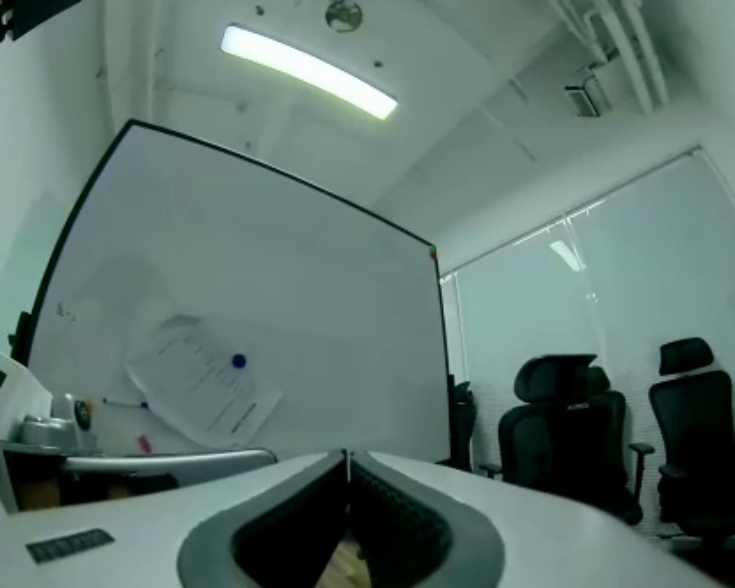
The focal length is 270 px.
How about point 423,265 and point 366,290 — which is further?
point 423,265

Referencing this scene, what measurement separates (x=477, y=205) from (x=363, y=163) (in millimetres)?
1477

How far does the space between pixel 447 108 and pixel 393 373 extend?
2913mm

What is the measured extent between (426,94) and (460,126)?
75.5cm

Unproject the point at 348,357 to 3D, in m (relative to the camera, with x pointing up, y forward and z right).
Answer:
(-0.186, 0.766, -0.053)

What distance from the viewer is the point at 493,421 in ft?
7.133

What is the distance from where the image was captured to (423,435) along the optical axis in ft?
2.840

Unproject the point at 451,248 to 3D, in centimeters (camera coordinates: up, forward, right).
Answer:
(52.1, 295.9, 94.5)

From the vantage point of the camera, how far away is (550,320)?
1977 millimetres

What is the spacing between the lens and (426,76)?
2221mm

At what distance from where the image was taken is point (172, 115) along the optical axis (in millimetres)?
2254

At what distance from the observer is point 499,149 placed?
101.31 inches

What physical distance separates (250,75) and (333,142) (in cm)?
115.2

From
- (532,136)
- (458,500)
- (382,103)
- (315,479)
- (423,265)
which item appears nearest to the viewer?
(458,500)

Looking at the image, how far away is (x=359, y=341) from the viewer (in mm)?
809

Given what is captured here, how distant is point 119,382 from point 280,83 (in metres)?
2.912

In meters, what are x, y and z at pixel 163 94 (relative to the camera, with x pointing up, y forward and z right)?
(2.147, 2.004, -2.069)

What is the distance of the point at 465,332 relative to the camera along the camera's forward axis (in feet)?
8.647

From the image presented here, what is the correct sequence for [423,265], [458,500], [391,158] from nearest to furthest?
[458,500], [423,265], [391,158]

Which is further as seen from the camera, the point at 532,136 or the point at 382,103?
the point at 532,136

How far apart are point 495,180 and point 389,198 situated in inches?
66.81

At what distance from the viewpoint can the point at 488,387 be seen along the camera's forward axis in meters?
2.299

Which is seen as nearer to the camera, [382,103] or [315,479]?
[315,479]
